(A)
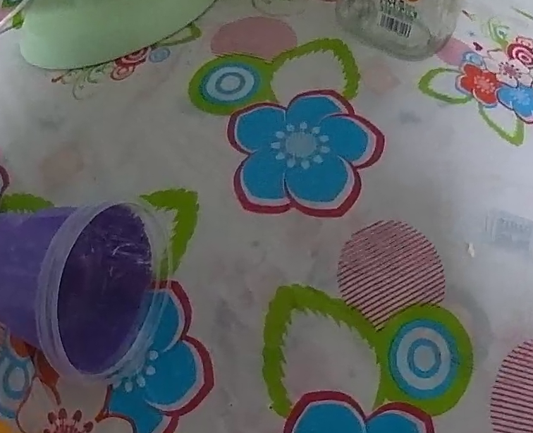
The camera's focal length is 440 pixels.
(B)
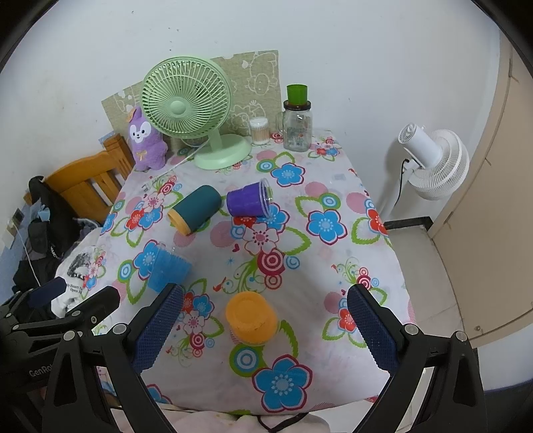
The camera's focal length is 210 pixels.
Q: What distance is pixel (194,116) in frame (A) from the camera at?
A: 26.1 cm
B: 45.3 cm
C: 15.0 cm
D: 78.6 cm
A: A: 26.1 cm
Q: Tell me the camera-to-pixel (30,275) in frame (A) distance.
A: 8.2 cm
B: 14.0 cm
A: B: 14.0 cm
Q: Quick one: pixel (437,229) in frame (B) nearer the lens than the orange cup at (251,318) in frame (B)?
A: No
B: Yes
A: A: No
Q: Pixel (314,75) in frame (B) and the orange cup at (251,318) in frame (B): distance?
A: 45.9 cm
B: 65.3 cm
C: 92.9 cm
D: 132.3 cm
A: B: 65.3 cm
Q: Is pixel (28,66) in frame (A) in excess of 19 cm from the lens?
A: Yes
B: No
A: A: Yes
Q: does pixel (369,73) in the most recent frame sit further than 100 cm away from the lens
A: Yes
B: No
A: B: No
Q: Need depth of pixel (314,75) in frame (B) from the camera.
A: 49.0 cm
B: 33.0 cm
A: A: 49.0 cm
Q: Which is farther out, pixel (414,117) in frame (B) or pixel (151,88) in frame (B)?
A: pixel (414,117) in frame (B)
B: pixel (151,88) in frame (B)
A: A: pixel (414,117) in frame (B)
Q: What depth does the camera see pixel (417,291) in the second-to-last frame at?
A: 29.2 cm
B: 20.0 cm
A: B: 20.0 cm
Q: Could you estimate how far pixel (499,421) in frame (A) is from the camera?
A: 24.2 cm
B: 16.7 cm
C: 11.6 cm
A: B: 16.7 cm
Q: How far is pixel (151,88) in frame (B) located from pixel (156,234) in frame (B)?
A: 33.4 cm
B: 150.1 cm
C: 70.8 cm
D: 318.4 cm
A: A: 33.4 cm
